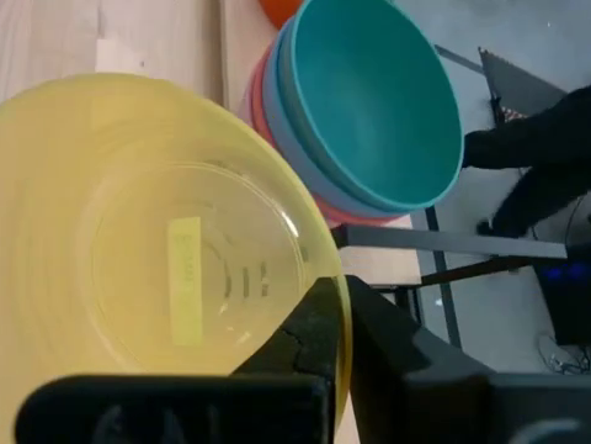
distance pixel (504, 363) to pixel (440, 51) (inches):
66.3
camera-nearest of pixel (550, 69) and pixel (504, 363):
pixel (504, 363)
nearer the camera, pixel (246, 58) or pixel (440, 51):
pixel (246, 58)
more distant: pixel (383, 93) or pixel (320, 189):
pixel (383, 93)
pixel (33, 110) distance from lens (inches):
4.5
